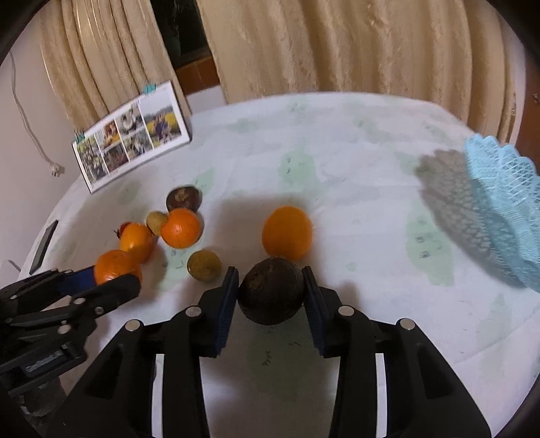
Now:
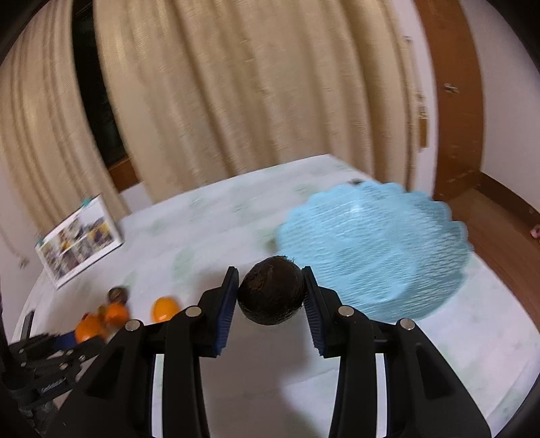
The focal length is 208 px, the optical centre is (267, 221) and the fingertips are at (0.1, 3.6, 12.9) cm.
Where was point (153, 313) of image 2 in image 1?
[267, 226]
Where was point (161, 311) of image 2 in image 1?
[289, 223]
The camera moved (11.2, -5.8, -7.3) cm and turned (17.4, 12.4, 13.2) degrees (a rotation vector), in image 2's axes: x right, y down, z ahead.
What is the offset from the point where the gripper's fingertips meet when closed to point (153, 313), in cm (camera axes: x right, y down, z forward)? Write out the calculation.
Match in image 1: (267, 226)
Lens distortion: too large to triangulate
Estimated depth: about 20.3 cm
Right of the camera: about -13.7 cm
Down from the camera: about 11.0 cm
Offset = (right, down, depth) - fingertips = (-13.7, 11.0, 20.3) - (0.1, 3.6, 12.9) = (-13.8, 7.4, 7.4) cm
Between the fingers? no
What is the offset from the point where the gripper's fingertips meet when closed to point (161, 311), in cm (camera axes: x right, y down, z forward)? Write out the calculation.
Match in image 1: (289, 223)
Lens distortion: too large to triangulate
Estimated depth: about 20.2 cm
Right of the camera: about -12.3 cm
Down from the camera: about 10.4 cm
Offset = (right, down, depth) - fingertips = (-12.3, 10.4, 20.2) - (0.1, 3.6, 12.9) = (-12.4, 6.8, 7.3) cm
Between the fingers? no
